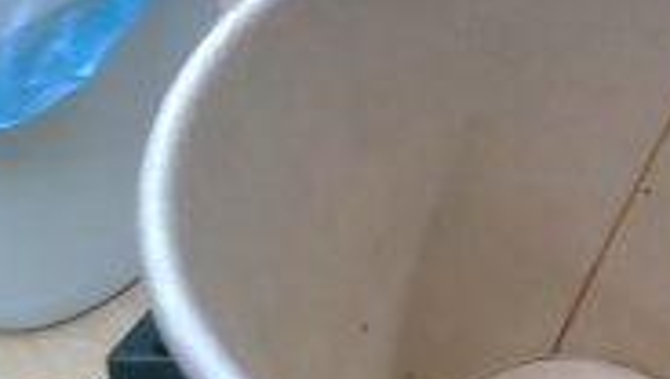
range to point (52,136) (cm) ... 35
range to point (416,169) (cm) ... 12
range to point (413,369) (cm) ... 14
